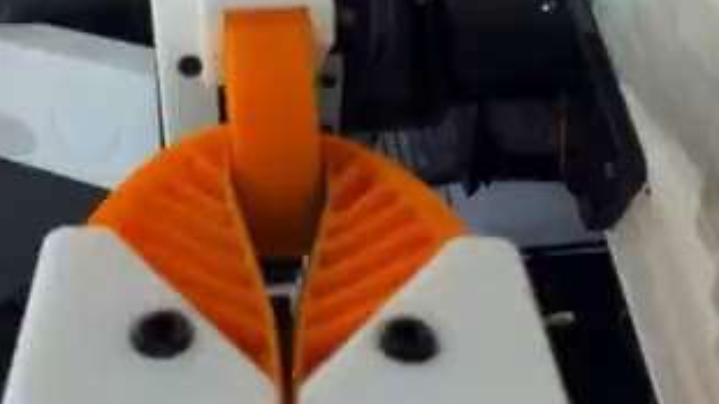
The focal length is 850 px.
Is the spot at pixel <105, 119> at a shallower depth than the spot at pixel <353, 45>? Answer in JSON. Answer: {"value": true}
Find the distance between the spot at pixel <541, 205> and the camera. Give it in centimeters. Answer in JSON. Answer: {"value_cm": 256.7}
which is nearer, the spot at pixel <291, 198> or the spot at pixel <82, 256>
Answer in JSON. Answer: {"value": "spot at pixel <82, 256>"}
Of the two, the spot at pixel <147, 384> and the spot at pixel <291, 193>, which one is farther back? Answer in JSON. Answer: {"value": "spot at pixel <291, 193>"}
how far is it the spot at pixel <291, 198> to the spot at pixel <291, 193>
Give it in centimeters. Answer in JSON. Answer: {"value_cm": 0.1}
